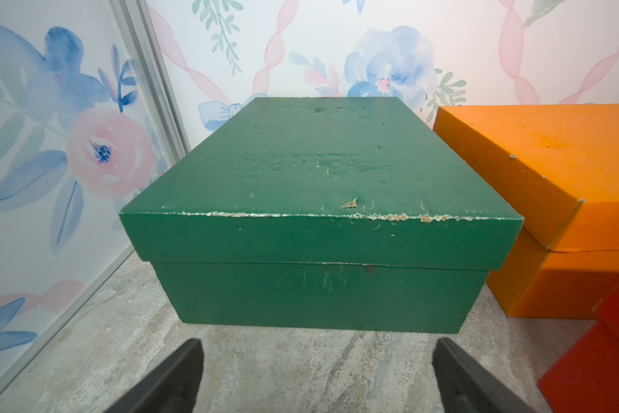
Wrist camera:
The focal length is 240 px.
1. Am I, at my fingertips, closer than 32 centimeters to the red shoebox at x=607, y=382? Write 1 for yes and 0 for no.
1
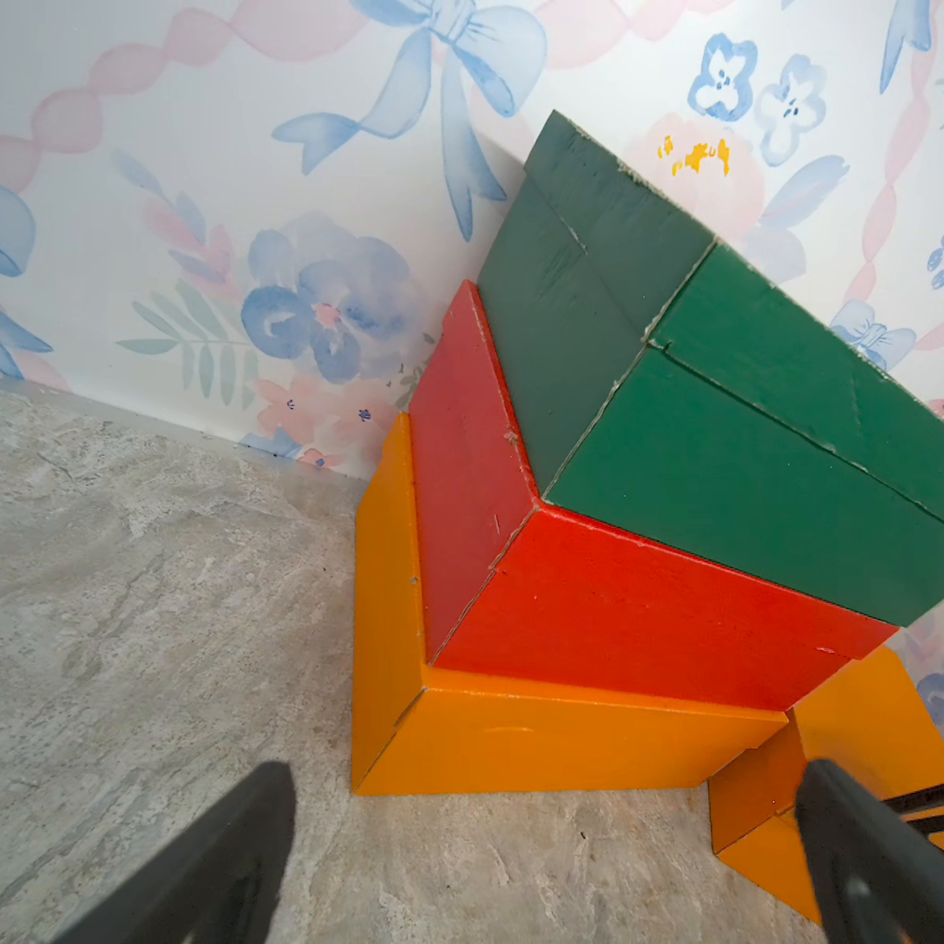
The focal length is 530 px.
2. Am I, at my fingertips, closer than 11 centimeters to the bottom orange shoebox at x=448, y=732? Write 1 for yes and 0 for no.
0
